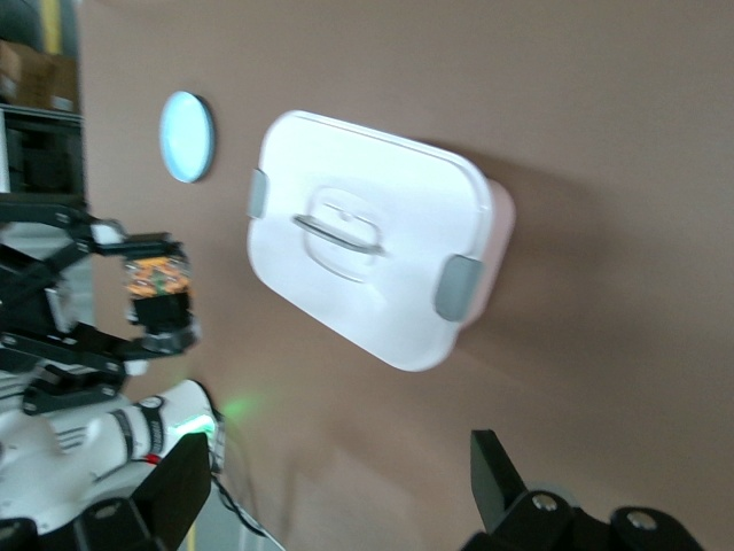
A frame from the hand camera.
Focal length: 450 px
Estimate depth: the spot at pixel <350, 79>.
The camera is 67.4 centimeters from the spot at pixel <350, 79>.
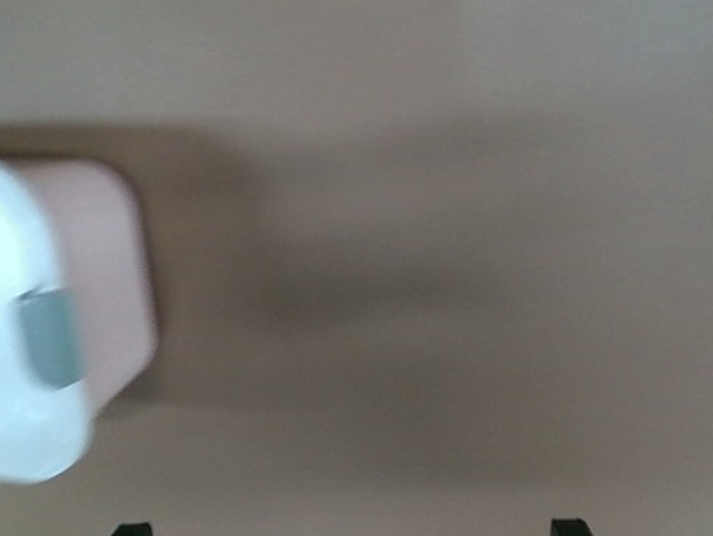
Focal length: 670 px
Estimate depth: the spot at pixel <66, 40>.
The camera is 55.2 centimeters from the spot at pixel <66, 40>.
